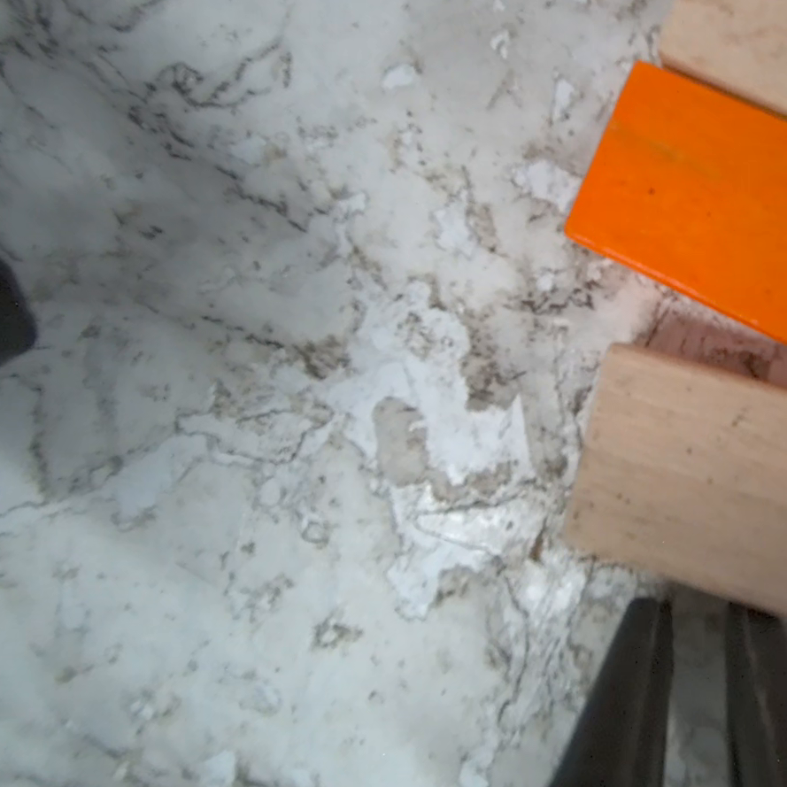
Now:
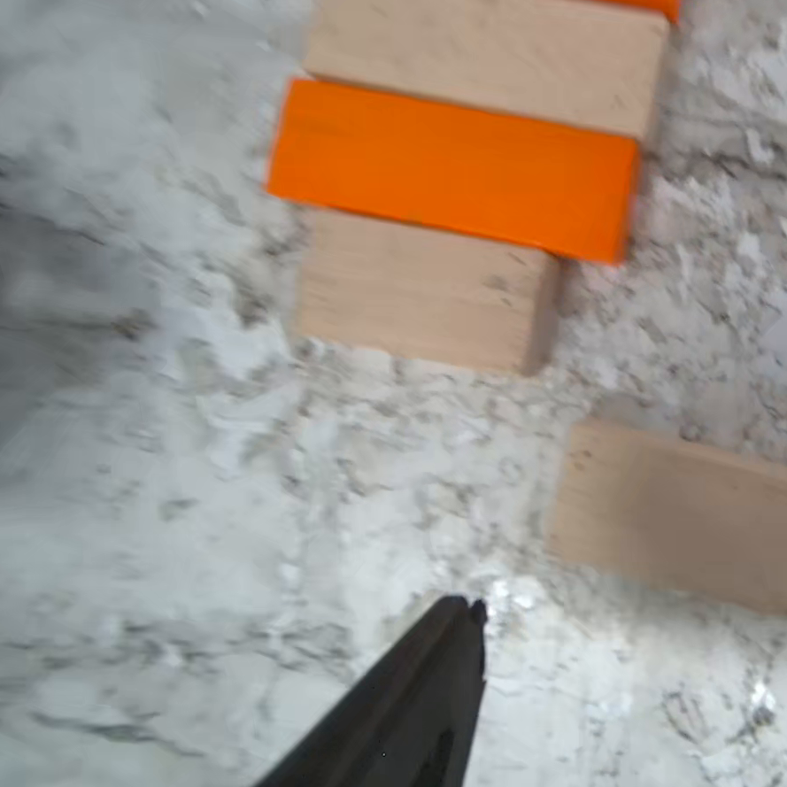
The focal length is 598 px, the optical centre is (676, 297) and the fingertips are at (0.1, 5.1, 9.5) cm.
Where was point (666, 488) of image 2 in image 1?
out of view
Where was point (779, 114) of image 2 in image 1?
out of view
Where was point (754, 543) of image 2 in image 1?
out of view
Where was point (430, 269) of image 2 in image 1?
out of view
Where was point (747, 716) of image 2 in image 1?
out of view
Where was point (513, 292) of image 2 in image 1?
out of view
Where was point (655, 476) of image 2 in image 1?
out of view
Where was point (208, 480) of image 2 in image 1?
[383, 609]
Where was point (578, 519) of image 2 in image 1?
out of view
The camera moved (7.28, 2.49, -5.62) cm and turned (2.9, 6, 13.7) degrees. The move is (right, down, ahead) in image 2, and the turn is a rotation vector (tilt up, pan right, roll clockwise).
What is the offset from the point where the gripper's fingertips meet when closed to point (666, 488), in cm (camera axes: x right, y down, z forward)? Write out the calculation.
Same point in image 1: out of view, so can't triangulate
Estimated depth ≈ 13.5 cm
Right of the camera ≈ -0.2 cm
Down from the camera ≈ 4.0 cm
Offset = (right, down, depth) - fingertips = (-0.2, 4.0, 13.5) - (0.1, 5.1, 9.5) = (-0.3, -1.1, 4.0) cm
Between the fingers? no
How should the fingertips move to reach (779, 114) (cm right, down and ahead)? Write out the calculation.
Same point in image 1: out of view, so can't triangulate
Estimated depth ≈ 15.7 cm
Right of the camera ≈ 2.7 cm
Down from the camera ≈ -4.5 cm
Offset = (right, down, depth) - fingertips = (2.7, -4.5, 15.7) - (0.1, 5.1, 9.5) = (2.6, -9.6, 6.2) cm
Between the fingers? no
